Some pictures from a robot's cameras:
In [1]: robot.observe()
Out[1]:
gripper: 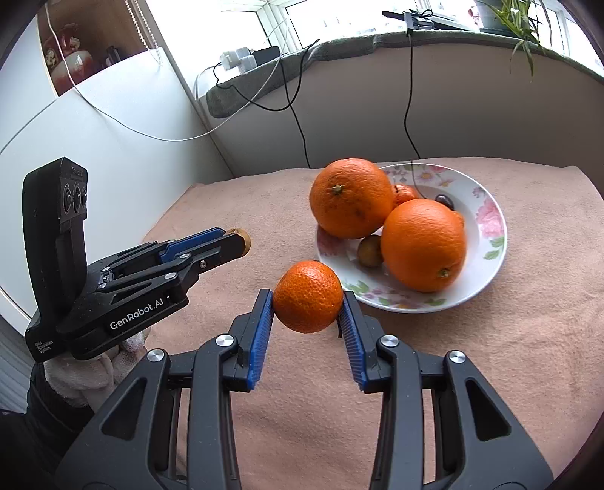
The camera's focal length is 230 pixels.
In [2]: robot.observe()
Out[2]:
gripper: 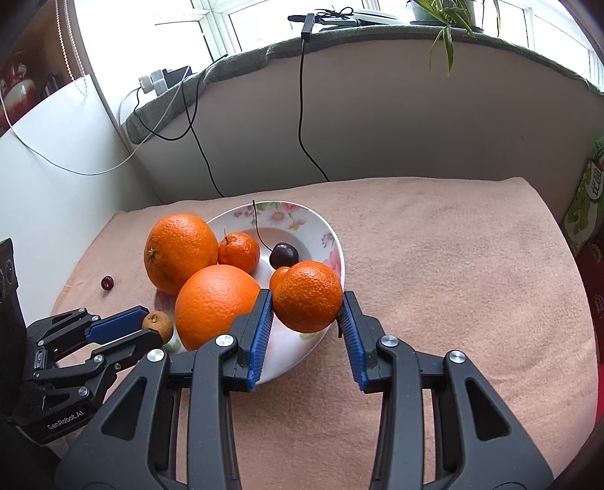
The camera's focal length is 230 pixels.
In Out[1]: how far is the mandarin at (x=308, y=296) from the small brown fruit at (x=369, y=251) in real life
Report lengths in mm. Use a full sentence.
Going straight from the small brown fruit at (x=369, y=251) to the mandarin at (x=308, y=296) covers 104 mm.
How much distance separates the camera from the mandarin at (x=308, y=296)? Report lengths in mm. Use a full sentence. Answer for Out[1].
Relative to the camera, the mandarin at (x=308, y=296) sits at a depth of 101 mm.
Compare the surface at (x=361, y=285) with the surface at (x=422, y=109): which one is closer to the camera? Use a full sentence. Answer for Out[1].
Weighing the surface at (x=361, y=285) against the surface at (x=422, y=109) for camera distance, the nearer is the surface at (x=361, y=285).
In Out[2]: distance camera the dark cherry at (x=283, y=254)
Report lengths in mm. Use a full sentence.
Along the camera's viewing axis, the dark cherry at (x=283, y=254) is 191 mm out.
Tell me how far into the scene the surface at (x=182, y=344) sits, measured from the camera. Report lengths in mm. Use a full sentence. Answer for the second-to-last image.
The camera is separated from the surface at (x=182, y=344) by 209 mm.
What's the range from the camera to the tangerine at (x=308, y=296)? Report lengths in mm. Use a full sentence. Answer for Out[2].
The camera depth at the tangerine at (x=308, y=296) is 101 mm.
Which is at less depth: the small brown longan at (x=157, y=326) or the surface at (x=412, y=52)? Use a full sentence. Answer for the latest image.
Looking at the small brown longan at (x=157, y=326) and the surface at (x=412, y=52), what sits nearer the lens is the small brown longan at (x=157, y=326).
